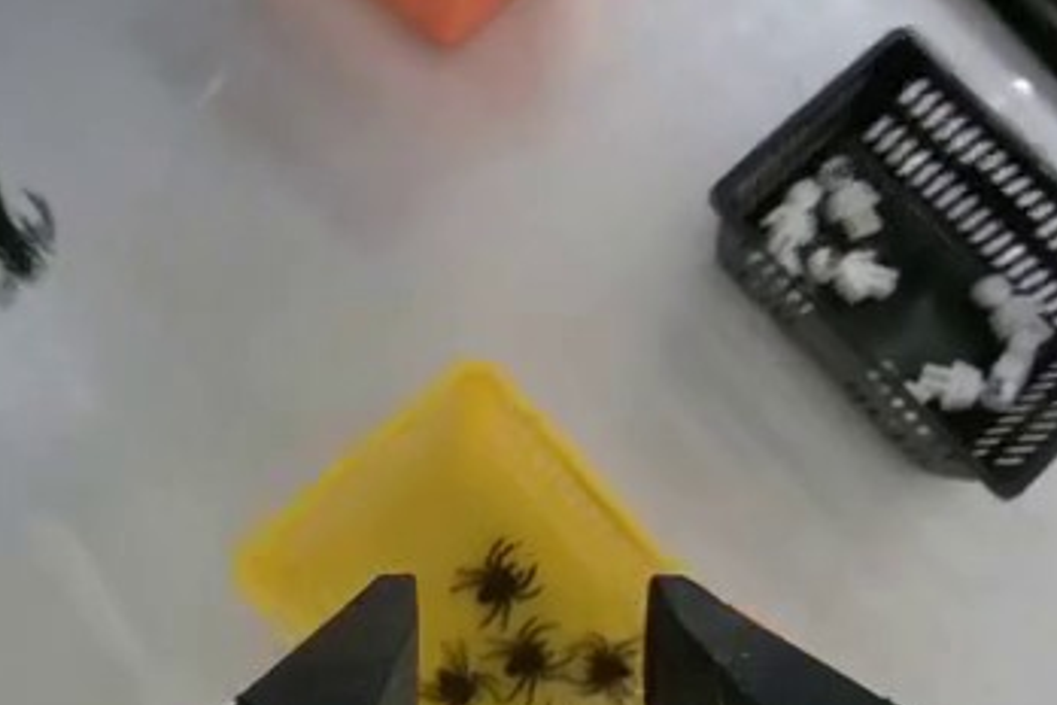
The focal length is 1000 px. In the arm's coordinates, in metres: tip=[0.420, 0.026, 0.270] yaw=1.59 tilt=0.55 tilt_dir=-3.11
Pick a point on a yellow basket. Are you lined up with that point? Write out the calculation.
Yellow basket: pixel (493, 654)
Where the gripper would land: (489, 656)
Offset right in the picture ≈ 0.002 m
Offset up in the picture ≈ 0.001 m
Picture right, in the arm's axes = (cos(yaw), sin(yaw)) = (cos(1.59), sin(1.59)) = (-0.019, 1.000)
Picture up, in the arm's axes = (-sin(yaw), cos(yaw)) = (-1.000, -0.019)
Move = offset right · picture right + offset up · picture up = 0.002 · (-0.019, 1.000) + 0.001 · (-1.000, -0.019) = (-0.001, 0.002) m
New position = tip + move = (0.420, 0.026) + (-0.001, 0.002) = (0.419, 0.028) m
Distance to move = √((-0.001)² + 0.002²) = 0.002 m
Lined up (within 0.02 m)? 0.002 < 0.02, so yes
